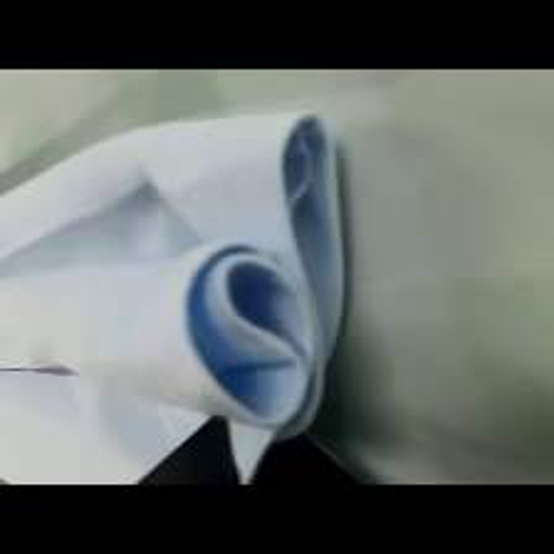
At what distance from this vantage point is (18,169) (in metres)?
0.24

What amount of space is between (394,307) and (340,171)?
0.04 m

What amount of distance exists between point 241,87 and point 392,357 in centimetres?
7.6

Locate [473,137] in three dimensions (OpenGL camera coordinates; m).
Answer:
(0.044, 0.032, -0.106)

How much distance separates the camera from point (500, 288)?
0.12 metres

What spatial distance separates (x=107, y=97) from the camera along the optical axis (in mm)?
176

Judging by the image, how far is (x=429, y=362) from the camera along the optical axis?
5.31 inches

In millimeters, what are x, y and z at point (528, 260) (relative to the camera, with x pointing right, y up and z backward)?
(55, 9, -109)

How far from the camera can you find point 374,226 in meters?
0.13

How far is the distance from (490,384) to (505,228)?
0.120 ft

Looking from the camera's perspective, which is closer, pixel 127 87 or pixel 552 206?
pixel 552 206

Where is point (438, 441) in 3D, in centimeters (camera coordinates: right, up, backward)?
(5.0, -3.4, -14.2)

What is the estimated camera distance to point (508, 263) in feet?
0.37

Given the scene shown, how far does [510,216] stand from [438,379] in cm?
4.4

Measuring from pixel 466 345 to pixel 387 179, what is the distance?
0.134ft

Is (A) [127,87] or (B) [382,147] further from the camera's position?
(A) [127,87]

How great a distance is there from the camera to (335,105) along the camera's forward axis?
123 mm

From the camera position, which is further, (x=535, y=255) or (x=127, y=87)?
(x=127, y=87)

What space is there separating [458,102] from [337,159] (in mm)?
30

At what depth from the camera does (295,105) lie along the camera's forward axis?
0.13 metres

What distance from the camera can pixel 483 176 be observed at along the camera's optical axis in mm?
108
